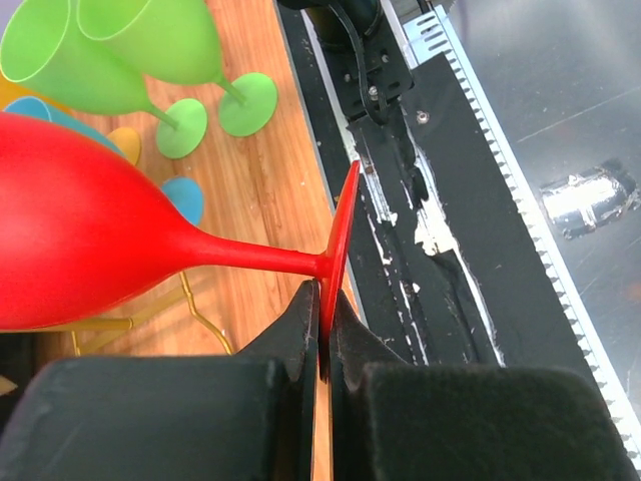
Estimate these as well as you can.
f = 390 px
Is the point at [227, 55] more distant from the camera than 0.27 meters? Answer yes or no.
Yes

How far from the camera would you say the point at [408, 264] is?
Approx. 0.328 meters

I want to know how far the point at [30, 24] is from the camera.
Approx. 0.328 meters

